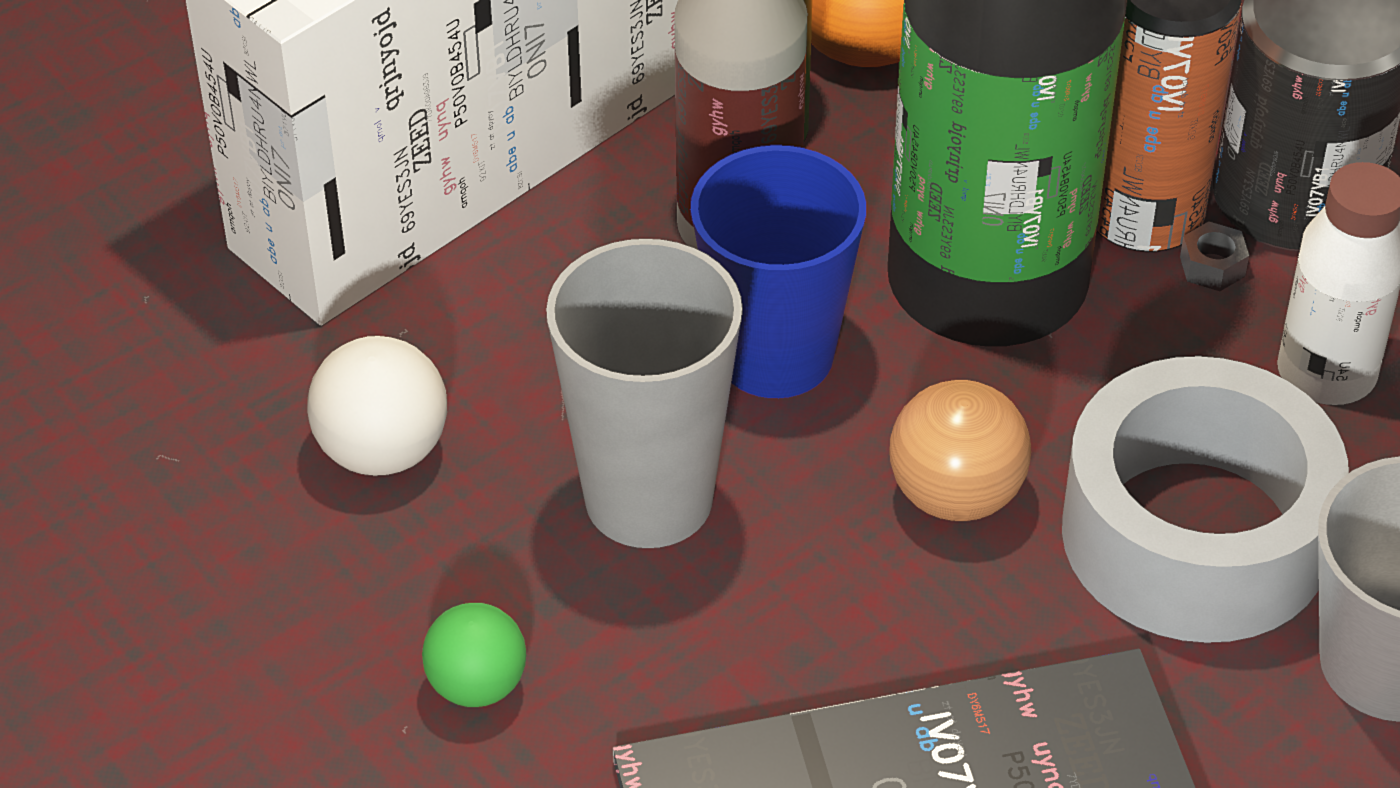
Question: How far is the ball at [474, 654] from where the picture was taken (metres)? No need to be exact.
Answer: Roughly 1.2m

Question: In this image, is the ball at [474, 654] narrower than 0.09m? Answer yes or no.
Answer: Yes

